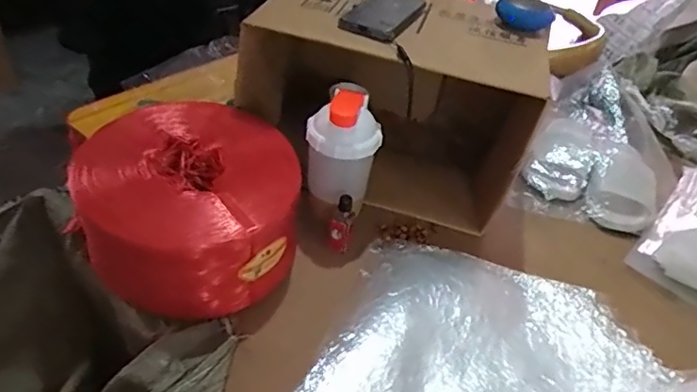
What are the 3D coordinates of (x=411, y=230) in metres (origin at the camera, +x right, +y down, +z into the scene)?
(0.093, 0.051, 0.778)

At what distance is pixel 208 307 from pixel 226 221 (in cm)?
11.9

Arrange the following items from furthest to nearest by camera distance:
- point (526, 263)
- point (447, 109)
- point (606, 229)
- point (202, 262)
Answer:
point (447, 109)
point (606, 229)
point (526, 263)
point (202, 262)

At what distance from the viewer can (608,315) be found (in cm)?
65.8

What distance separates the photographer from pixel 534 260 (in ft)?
2.509

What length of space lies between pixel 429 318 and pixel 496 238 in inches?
8.53

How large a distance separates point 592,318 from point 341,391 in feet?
1.087

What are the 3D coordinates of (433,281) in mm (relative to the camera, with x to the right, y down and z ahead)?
(109, 109, 671)

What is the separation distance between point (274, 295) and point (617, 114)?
701mm

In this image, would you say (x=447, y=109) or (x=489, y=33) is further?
(x=447, y=109)

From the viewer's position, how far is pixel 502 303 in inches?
26.23

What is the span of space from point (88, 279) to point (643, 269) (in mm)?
778

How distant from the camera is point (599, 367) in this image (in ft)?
2.003

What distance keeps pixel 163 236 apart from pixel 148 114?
0.718 feet

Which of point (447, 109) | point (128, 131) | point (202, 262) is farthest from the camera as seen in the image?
point (447, 109)

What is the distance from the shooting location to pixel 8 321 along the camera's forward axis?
2.387 feet

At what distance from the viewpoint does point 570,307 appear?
0.665 meters

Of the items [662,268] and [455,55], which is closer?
[455,55]

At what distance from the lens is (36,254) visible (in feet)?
2.244

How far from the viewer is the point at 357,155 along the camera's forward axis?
67.5 centimetres

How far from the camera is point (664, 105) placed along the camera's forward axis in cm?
143.9

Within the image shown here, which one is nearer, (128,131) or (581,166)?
(128,131)

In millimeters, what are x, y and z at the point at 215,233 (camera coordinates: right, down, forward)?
(-141, 39, 555)
